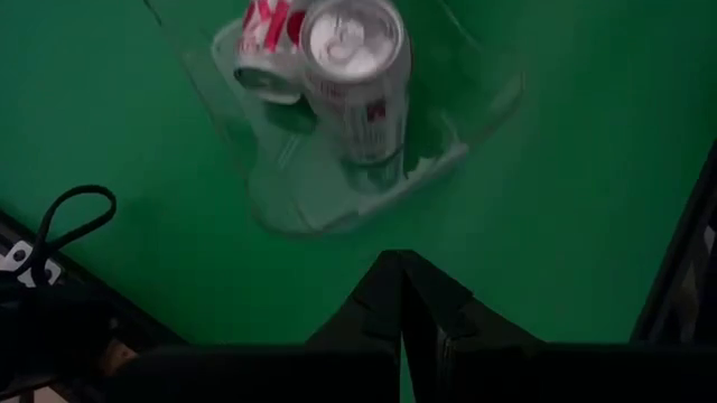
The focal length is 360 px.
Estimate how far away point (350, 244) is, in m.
0.297
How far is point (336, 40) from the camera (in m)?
0.204
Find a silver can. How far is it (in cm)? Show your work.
Position in the image: (354, 35)
Endpoints: (304, 82), (407, 82)
Size in pixels = 407 - 304 = 103 px
Real size ≈ 6.3 cm
Depth = focal length · real size / size in pixels = 360 · 6.3 / 103 = 22.0 cm
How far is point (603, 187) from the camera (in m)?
0.295
